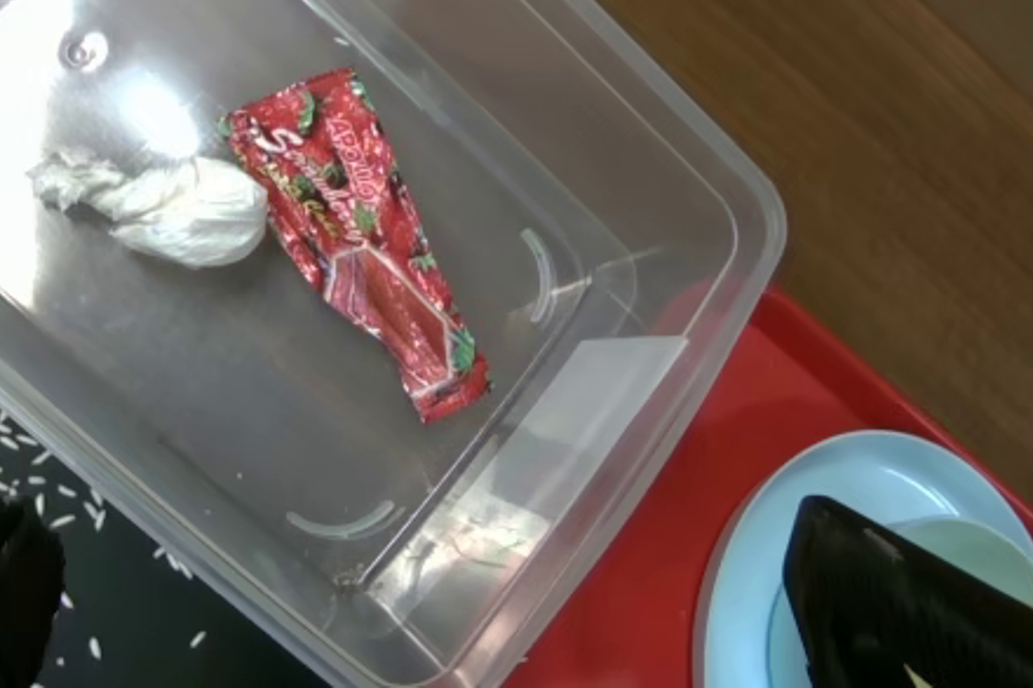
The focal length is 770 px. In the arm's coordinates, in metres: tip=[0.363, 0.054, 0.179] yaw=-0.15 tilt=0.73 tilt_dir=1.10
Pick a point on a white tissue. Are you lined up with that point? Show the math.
White tissue: pixel (184, 210)
Going straight down, the gripper lands at: (276, 478)
Error right in the image ≈ -0.037 m
Error up in the image ≈ 0.084 m
Image right, in the arm's axes = (cos(yaw), sin(yaw)) = (cos(-0.15), sin(-0.15)) = (0.989, -0.149)
Image up, in the arm's axes = (-sin(yaw), cos(yaw)) = (0.149, 0.989)
Move = error right × image right + error up × image up = -0.037 × (0.989, -0.149) + 0.084 × (0.149, 0.989) = (-0.024, 0.089) m
Target = tip + move = (0.363, 0.054) + (-0.024, 0.089) = (0.339, 0.143) m
Distance to move = √((-0.024)² + 0.089²) = 0.092 m
Lined up (within 0.02 m)? 0.092 ≥ 0.02, so no
